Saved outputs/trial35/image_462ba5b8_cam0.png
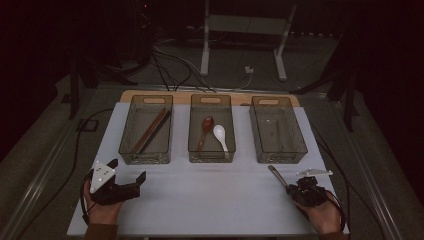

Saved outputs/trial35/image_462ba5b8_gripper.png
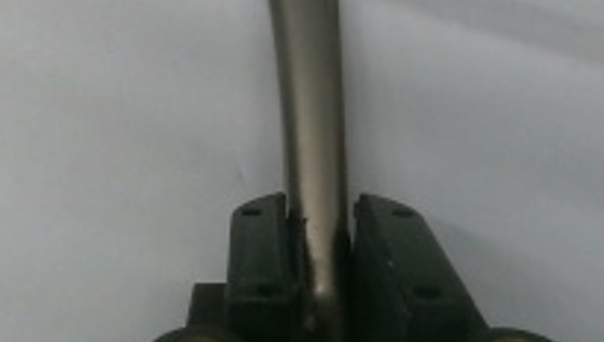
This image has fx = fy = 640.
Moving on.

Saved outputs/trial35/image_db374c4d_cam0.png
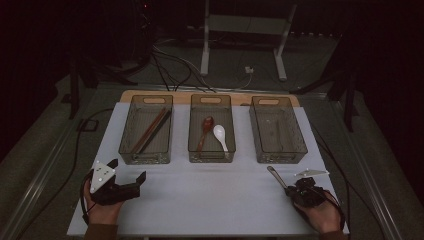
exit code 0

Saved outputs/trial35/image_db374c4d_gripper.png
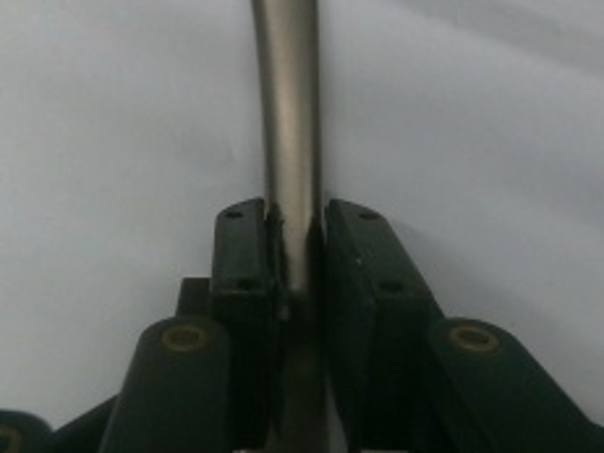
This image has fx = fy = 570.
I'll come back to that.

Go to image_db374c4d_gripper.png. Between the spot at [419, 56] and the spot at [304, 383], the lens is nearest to the spot at [304, 383].
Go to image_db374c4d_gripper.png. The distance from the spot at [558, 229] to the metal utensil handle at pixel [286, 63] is six centimetres.
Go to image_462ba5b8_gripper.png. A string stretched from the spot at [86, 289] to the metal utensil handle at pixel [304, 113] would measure five centimetres.
